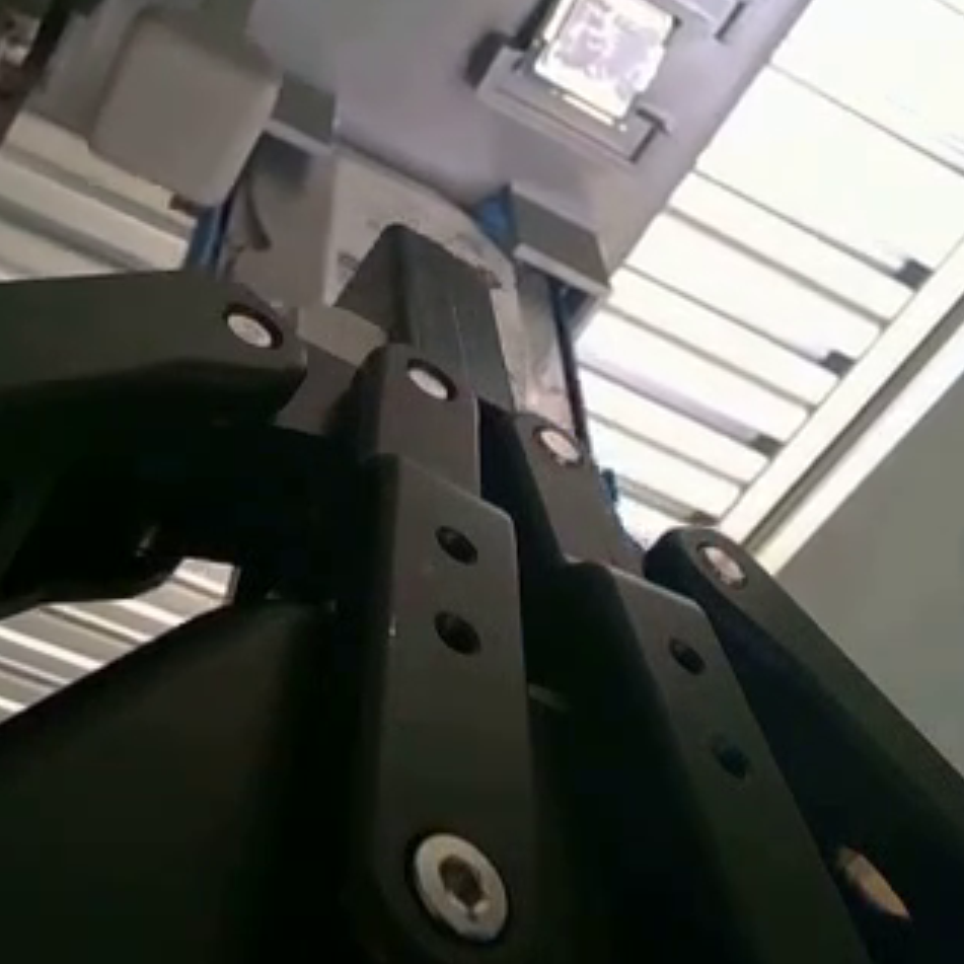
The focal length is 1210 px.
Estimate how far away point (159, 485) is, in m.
0.107
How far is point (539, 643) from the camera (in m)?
0.101
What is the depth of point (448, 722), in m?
0.073
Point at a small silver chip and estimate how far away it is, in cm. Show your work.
Pixel: (600, 50)
Opposite edges: (545, 19), (654, 74)
Apparent span = √((654 - 545)² + (74 - 19)²) = 122 px
True span ≈ 3.5 cm
Depth = focal length × true span / apparent span = 1210 × 3.5 / 122 = 34.7 cm
